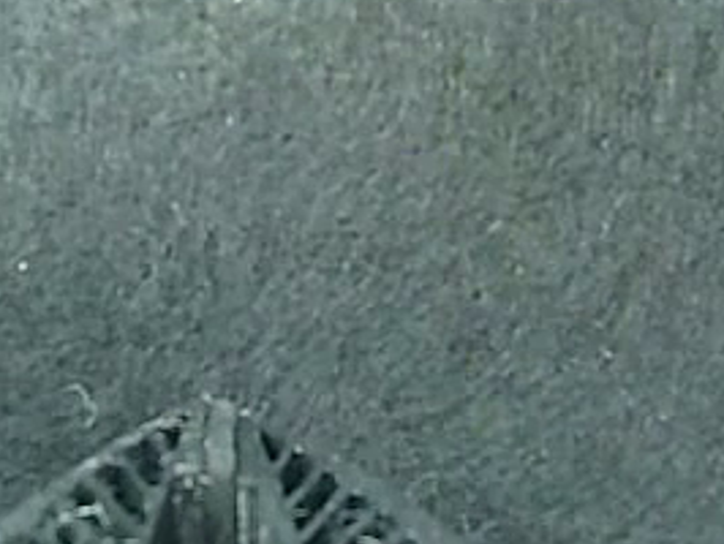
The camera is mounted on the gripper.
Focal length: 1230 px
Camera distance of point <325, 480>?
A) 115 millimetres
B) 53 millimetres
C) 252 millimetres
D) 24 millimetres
A
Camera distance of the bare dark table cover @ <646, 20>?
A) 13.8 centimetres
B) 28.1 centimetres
A
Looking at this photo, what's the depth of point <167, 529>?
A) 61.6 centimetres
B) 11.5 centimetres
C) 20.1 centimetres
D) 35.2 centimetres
B
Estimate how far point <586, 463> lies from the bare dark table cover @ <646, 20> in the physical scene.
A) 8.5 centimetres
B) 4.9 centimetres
B
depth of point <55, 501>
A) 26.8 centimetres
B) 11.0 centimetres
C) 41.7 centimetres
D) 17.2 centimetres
B
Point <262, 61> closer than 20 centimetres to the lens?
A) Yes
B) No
A
